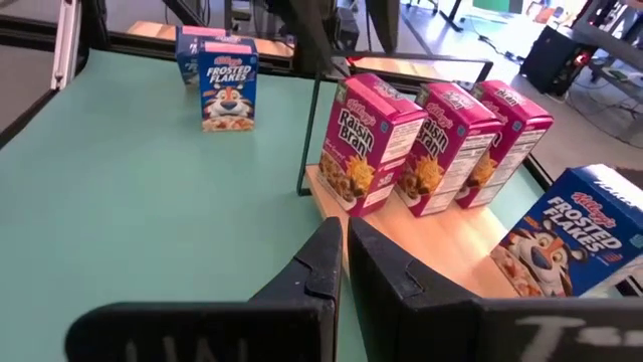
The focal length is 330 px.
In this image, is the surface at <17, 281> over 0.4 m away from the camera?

no

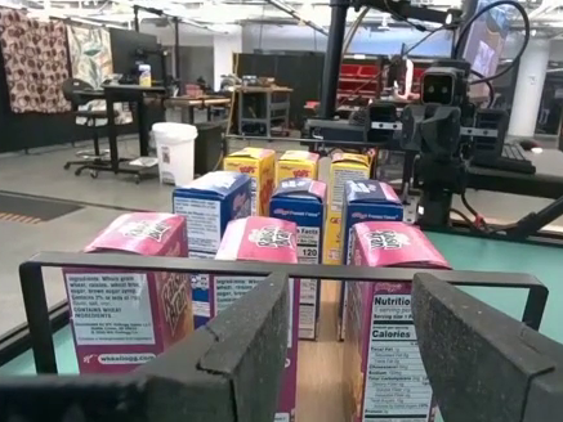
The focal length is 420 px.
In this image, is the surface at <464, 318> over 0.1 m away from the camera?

no

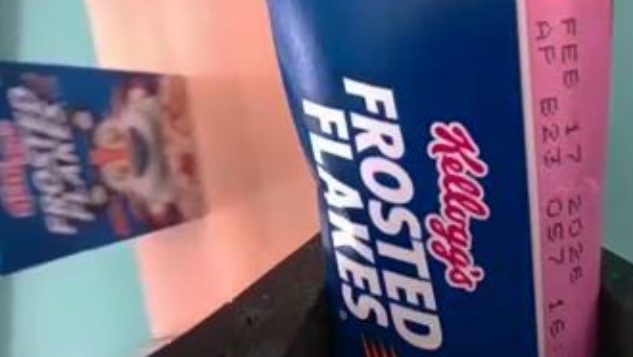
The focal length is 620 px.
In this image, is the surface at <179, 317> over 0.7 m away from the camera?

no

